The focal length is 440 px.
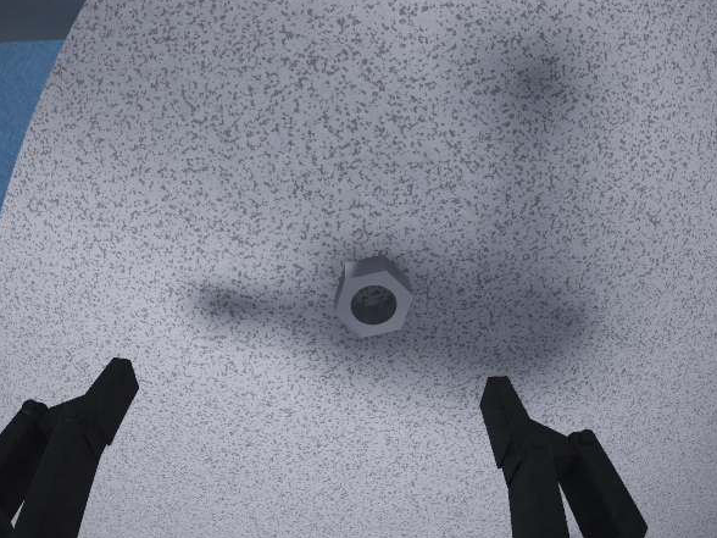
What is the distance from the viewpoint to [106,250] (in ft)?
0.529

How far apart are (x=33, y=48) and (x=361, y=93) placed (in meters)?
1.049

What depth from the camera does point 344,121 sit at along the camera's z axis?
143mm

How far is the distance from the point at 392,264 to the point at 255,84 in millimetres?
81

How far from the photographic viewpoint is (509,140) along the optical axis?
5.80 inches

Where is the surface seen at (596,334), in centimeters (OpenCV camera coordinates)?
(11.2, 3.1, 18.7)

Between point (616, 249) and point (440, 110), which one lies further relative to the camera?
point (616, 249)

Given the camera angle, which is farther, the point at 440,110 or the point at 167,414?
the point at 167,414

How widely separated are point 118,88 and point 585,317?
8.38 inches

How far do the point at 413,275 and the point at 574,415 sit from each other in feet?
0.424

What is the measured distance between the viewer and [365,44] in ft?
0.432

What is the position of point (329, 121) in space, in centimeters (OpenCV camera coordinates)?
(-0.9, -4.9, 14.3)

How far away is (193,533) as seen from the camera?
0.849 feet

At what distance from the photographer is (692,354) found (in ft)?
0.650

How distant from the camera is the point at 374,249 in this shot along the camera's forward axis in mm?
165

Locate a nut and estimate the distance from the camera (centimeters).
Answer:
(376, 314), 17.0 centimeters

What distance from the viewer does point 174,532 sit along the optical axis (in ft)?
0.851
